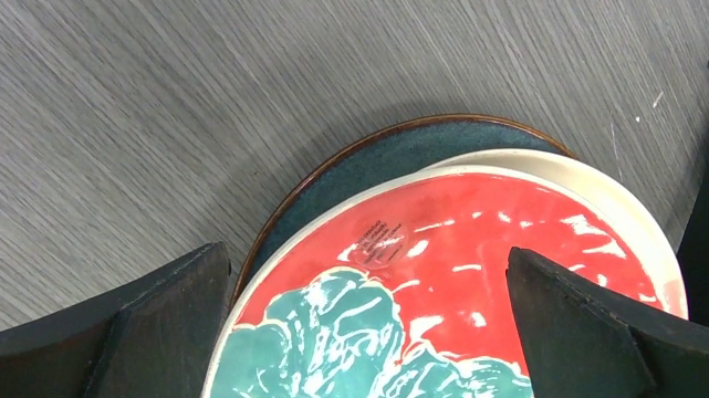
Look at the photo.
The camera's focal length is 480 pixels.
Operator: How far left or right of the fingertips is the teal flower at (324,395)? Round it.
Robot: left: 2 centimetres
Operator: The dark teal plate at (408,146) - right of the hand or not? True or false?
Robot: true
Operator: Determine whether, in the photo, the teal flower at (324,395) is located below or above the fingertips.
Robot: below
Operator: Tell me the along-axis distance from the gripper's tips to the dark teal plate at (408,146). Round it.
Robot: approximately 7 centimetres
